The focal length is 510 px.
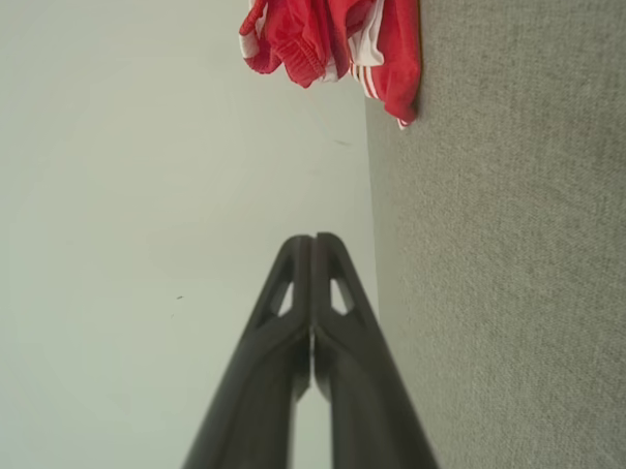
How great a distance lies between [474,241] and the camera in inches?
8.05

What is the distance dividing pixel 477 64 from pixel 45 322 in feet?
2.12

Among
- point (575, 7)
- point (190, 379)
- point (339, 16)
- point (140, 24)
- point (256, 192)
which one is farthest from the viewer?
point (190, 379)

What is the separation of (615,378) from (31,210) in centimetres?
59.7

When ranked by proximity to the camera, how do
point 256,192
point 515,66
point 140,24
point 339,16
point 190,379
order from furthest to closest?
1. point 190,379
2. point 256,192
3. point 140,24
4. point 339,16
5. point 515,66

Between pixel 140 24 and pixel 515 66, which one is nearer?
pixel 515 66

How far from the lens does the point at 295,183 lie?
1.979 feet

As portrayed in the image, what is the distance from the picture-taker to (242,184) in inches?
23.42

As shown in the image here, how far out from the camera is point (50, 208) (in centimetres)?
58.0

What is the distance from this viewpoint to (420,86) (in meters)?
0.23

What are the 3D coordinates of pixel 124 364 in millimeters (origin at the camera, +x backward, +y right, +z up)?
(-709, -253, -174)

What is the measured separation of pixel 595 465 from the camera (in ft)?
0.51

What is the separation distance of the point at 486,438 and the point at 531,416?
0.05 m

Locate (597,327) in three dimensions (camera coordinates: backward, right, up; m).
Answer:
(-0.141, 0.079, -0.026)

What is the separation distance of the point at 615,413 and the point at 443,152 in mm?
119

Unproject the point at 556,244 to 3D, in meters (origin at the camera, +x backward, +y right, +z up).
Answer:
(-0.150, 0.072, -0.003)

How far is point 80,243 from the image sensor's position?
23.88 inches

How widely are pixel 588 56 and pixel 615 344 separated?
0.08m

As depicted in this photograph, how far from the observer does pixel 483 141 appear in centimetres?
18.2

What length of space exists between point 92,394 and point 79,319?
13.2cm

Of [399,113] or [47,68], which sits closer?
[399,113]

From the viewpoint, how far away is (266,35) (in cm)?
27.0
